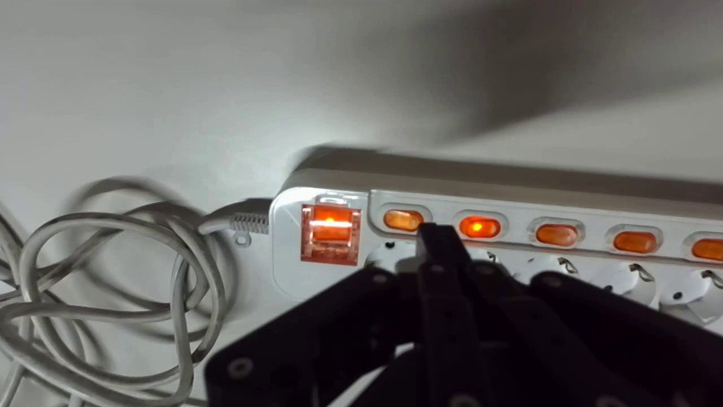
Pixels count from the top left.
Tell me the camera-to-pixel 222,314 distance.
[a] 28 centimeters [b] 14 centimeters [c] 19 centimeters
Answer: [a]
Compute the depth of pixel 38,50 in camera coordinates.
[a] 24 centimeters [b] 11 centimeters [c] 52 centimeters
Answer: [a]
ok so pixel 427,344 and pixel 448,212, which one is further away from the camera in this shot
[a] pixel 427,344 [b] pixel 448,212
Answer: [b]
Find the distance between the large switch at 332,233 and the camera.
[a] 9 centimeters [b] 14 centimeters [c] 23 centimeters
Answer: [c]
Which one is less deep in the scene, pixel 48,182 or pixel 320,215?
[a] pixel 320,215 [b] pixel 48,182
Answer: [a]
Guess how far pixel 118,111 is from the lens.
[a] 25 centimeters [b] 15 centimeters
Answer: [a]
